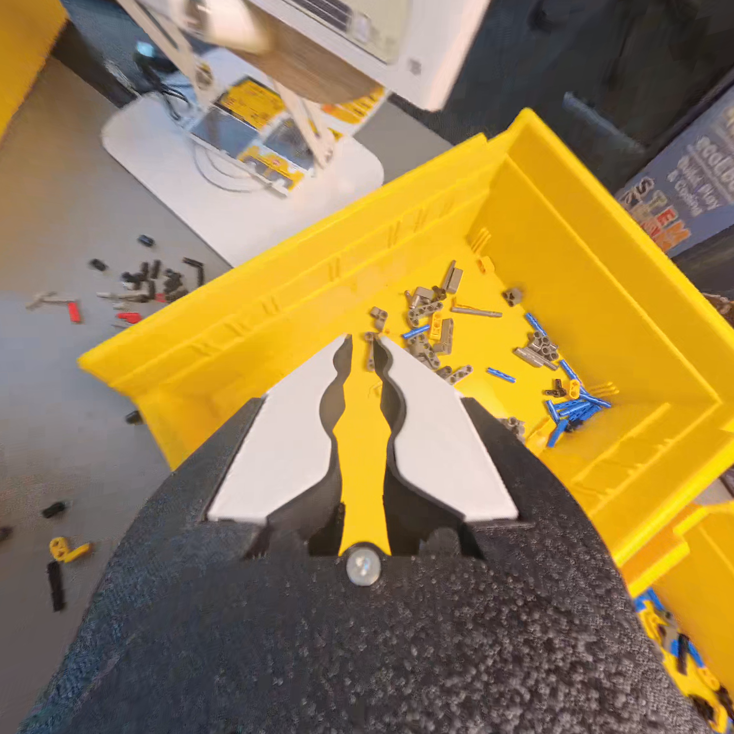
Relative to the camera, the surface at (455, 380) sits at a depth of 24.0 cm.
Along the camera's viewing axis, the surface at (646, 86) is 121.9 cm out.
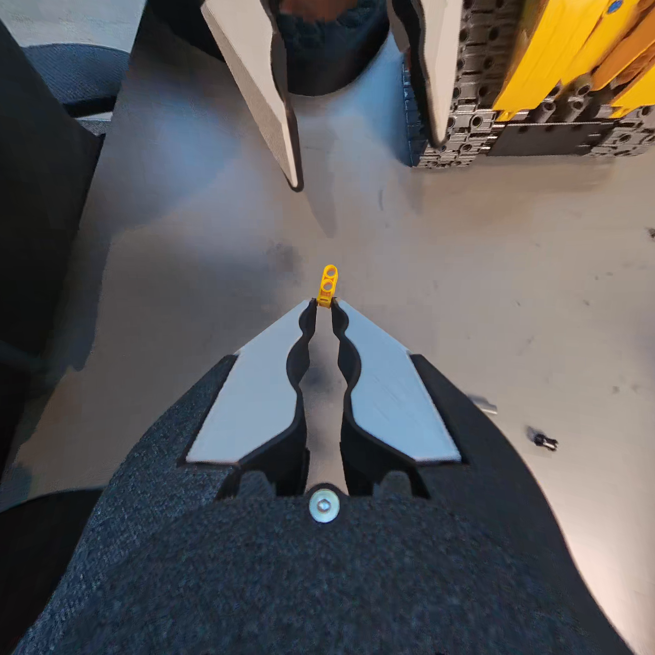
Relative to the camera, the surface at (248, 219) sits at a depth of 19.5 cm.
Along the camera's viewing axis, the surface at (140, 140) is 21.1 cm out.
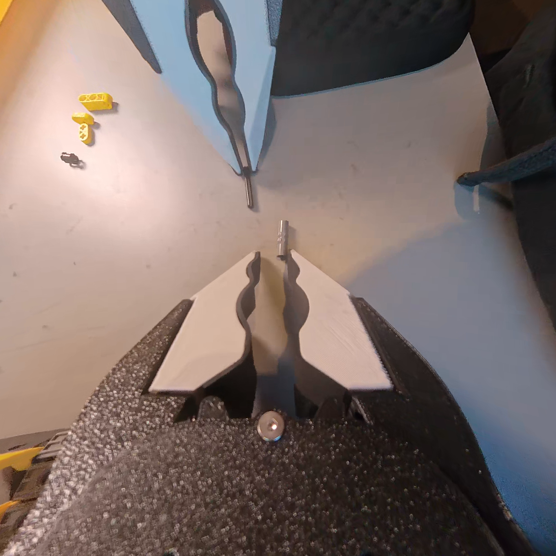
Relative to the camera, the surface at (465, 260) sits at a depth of 14.7 cm.
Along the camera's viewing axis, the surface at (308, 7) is 17.0 cm out.
